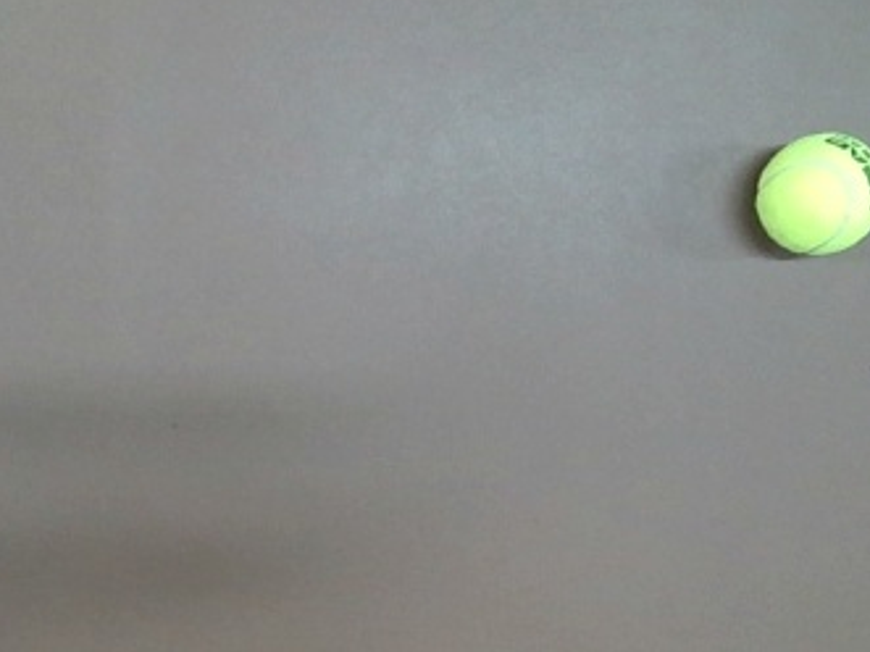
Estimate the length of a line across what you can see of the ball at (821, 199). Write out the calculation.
Actual size: about 6.4 cm
Edge pixels: (821, 135), (821, 253)
Apparent size = 253 - 135 = 118 px
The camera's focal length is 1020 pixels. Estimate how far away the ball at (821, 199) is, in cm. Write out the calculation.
Distance = focal length * actual size / apparent size = 1020 * 6.4 / 118 = 55.3 cm
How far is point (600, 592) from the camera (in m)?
0.66
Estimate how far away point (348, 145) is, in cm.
60.8
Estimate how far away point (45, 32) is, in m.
0.60
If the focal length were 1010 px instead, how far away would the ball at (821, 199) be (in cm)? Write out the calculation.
Distance = focal length * actual size / apparent size = 1010 * 6.4 / 118 = 54.8 cm
